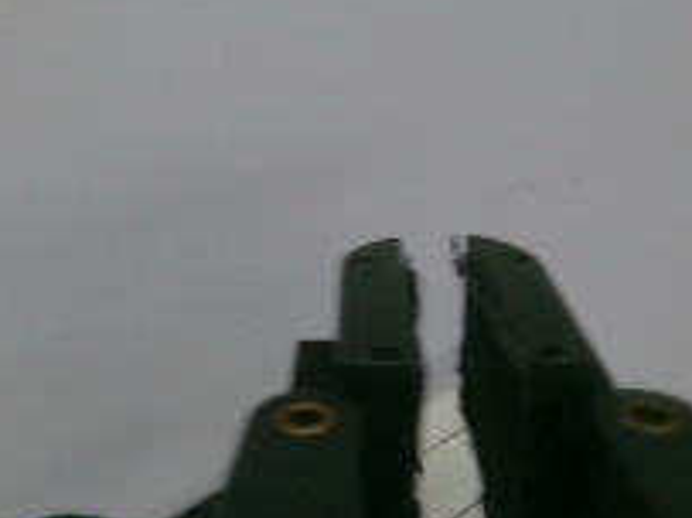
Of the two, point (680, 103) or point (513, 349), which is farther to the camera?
point (680, 103)

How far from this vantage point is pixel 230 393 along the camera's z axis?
0.179 meters

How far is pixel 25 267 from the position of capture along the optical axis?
195 millimetres

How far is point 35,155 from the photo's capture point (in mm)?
219

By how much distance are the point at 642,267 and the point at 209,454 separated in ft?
0.439

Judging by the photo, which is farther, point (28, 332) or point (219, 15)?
point (219, 15)

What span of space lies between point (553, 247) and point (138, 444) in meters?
0.127

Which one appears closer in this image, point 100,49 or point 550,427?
point 550,427

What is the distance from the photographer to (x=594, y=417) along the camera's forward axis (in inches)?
2.84

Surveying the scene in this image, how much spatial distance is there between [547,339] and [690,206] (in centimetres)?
17.7

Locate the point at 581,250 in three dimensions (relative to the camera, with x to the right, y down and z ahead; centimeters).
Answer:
(6.9, -0.3, 21.7)

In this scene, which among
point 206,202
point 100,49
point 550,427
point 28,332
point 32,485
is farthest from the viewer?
point 100,49

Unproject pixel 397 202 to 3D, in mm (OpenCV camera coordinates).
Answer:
(15, -17, 221)

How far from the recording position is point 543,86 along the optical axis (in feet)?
0.860

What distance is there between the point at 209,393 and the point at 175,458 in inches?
0.69

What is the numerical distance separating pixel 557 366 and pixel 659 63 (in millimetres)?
240

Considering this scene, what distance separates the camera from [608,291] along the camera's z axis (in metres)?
0.209

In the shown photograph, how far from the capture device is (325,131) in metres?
0.237

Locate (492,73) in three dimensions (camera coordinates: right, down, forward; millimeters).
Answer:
(52, -66, 264)

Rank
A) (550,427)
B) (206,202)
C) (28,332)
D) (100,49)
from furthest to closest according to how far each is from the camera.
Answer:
1. (100,49)
2. (206,202)
3. (28,332)
4. (550,427)

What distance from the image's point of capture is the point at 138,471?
16.5 cm

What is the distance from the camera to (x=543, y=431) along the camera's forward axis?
7.7 cm

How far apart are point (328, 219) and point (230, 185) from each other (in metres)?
0.031
